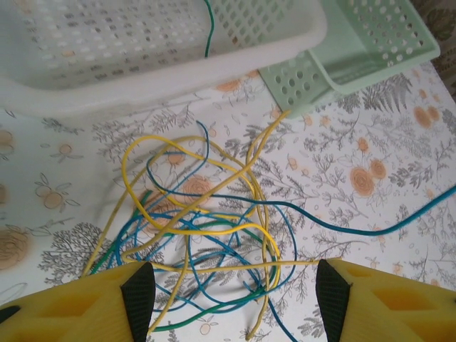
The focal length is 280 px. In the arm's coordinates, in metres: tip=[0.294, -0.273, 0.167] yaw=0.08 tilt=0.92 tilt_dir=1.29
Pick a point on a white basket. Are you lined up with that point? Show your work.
White basket: at (100, 60)
Spot straight below the gripper: (155, 281)
Offset right in the image ≈ -0.070 m
Offset up in the image ≈ 0.190 m
Image right, in the arm's axes = (cos(yaw), sin(yaw)) = (cos(0.08), sin(0.08)) = (0.997, 0.080)
Image up, in the arm's axes = (-sin(yaw), cos(yaw)) = (-0.080, 0.997)
Move = offset right · image right + offset up · image up = -0.070 · (0.997, 0.080) + 0.190 · (-0.080, 0.997) = (-0.085, 0.184) m
Goal = tip + move = (0.294, -0.273) + (-0.085, 0.184) = (0.209, -0.089) m
Distance to move = √((-0.085)² + 0.184²) = 0.203 m
Lined up (within 0.02 m)? 0.203 ≥ 0.02, so no
